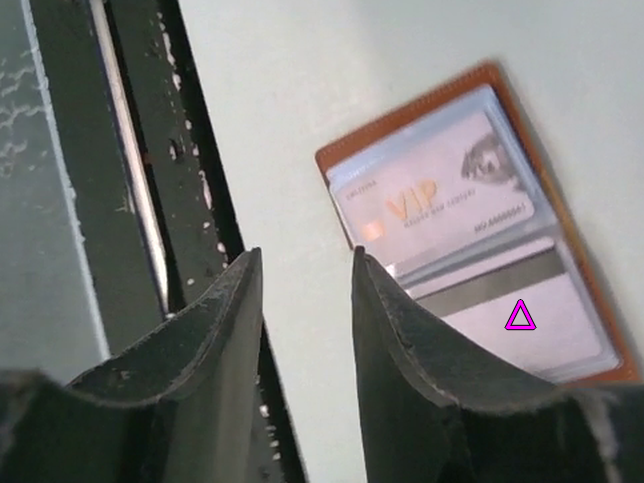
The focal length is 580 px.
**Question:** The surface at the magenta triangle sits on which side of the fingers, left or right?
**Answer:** Right, that's it.

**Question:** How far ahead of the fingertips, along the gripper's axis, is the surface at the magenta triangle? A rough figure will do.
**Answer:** It's 41mm.

